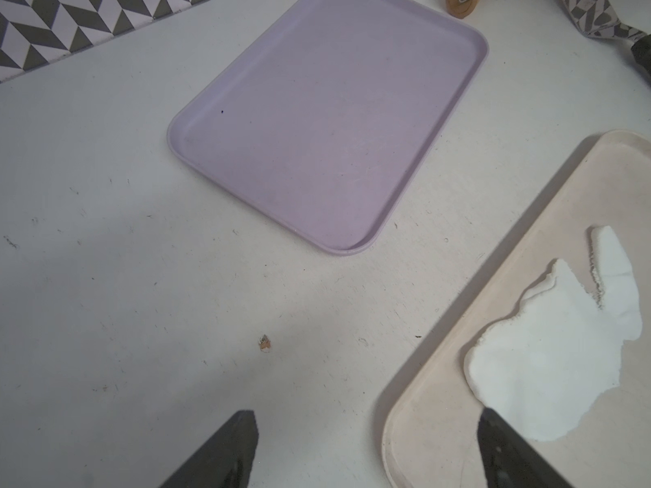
For alignment with the dough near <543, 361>, would you move the gripper left or right?
Options: left | right
right
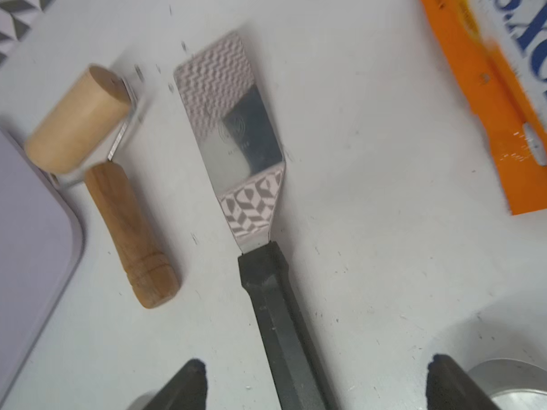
For alignment with the metal spatula, would you move the gripper left or right?
Options: right | left
left
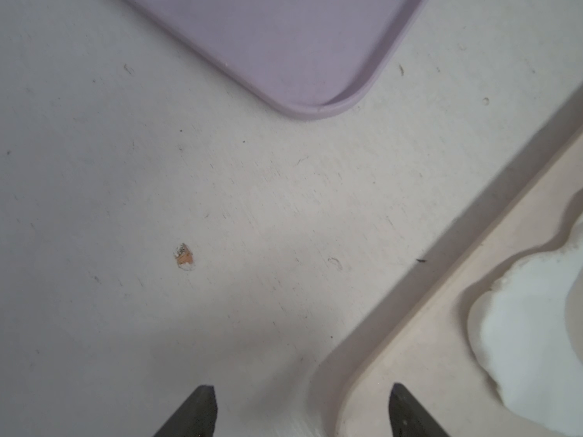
For alignment with the purple tray near <305, 47>, would you move the gripper left or right?
Options: left | right
right
